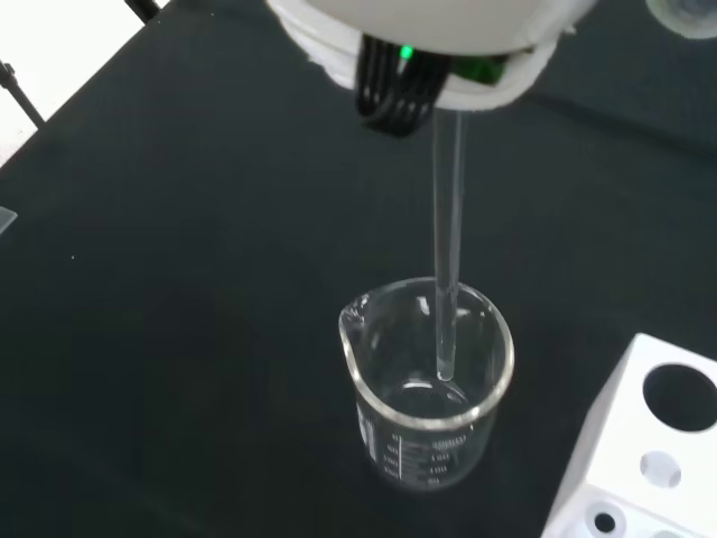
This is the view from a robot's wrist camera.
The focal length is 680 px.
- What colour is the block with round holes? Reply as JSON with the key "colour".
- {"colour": "white"}
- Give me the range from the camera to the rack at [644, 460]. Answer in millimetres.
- 262 mm
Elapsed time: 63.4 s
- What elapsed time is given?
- 63.4 s
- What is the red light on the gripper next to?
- The light is green, not red.
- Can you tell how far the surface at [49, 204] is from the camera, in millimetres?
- 463 mm
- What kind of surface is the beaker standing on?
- A dark, flat tabletop
